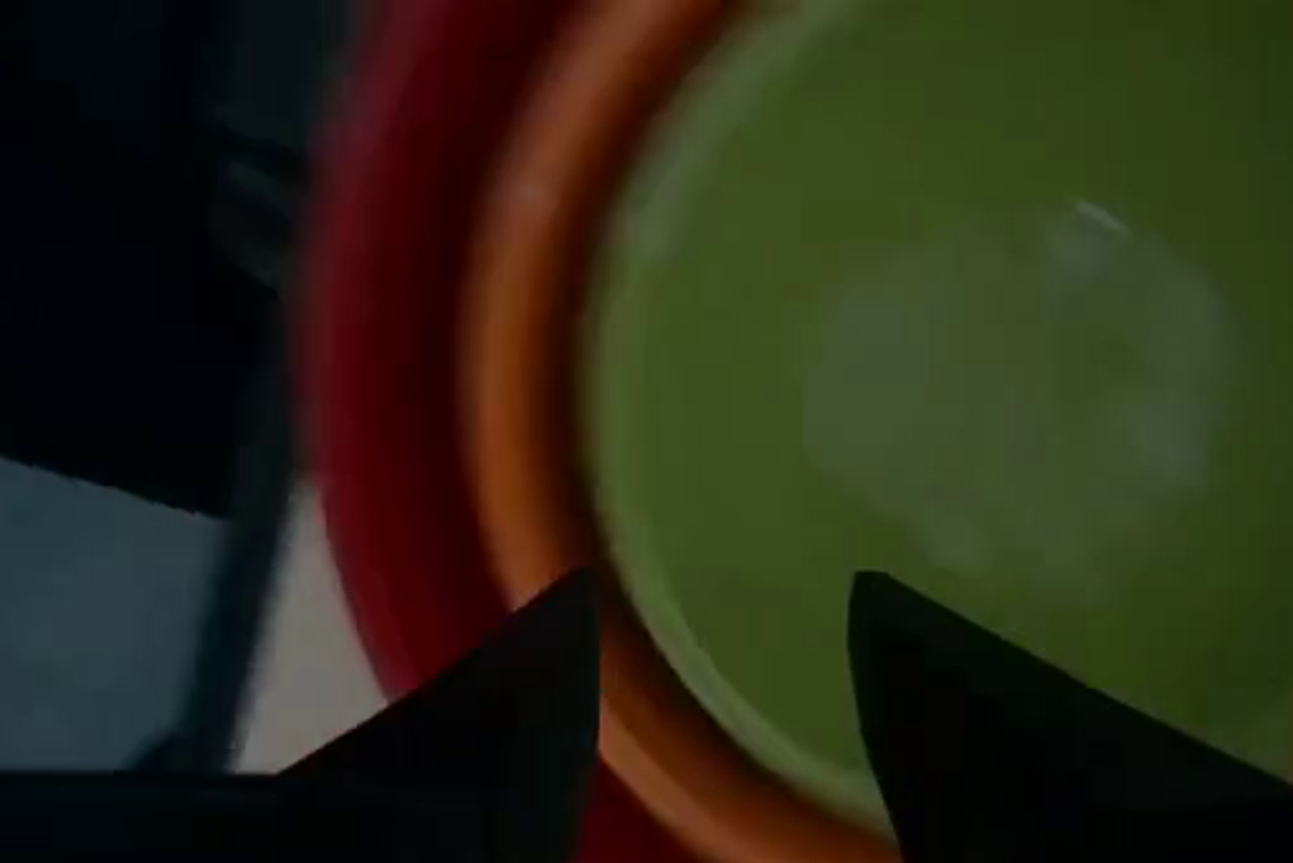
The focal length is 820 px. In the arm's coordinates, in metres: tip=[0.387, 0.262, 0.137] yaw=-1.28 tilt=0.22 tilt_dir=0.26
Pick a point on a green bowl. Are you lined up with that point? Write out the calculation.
Green bowl: pixel (1020, 345)
Spot straight below the gripper: (690, 500)
Error right in the image ≈ 0.081 m
Error up in the image ≈ 0.033 m
Image right, in the arm's axes = (cos(yaw), sin(yaw)) = (cos(-1.28), sin(-1.28)) = (0.287, -0.958)
Image up, in the arm's axes = (-sin(yaw), cos(yaw)) = (0.958, 0.287)
Move = error right · image right + error up · image up = 0.081 · (0.287, -0.958) + 0.033 · (0.958, 0.287) = (0.055, -0.068) m
Target = tip + move = (0.387, 0.262) + (0.055, -0.068) = (0.442, 0.194) m
Distance to move = √(0.055² + (-0.068)²) = 0.087 m
Lined up (within 0.02 m)? 0.087 ≥ 0.02, so no
